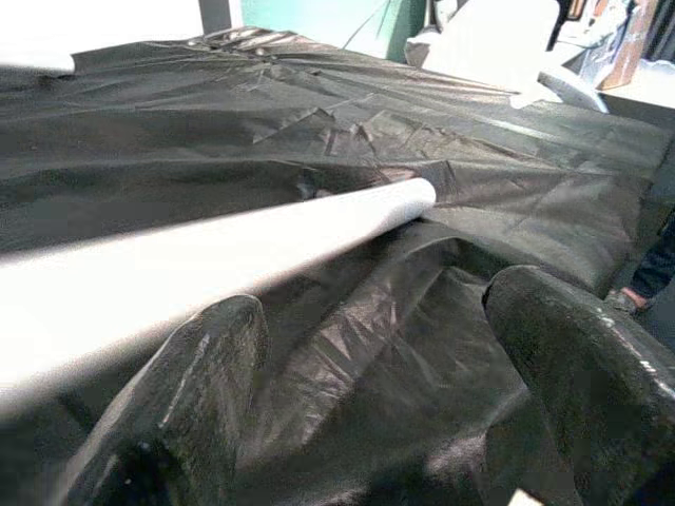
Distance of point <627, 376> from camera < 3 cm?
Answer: No
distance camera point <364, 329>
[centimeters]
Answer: Around 14.8 cm
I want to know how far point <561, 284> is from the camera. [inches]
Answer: Around 3.2 in
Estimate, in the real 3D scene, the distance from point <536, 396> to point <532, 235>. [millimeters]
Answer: Around 126 mm
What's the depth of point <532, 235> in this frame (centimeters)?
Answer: Around 19.4 cm
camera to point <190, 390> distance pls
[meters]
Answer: Around 0.064 m
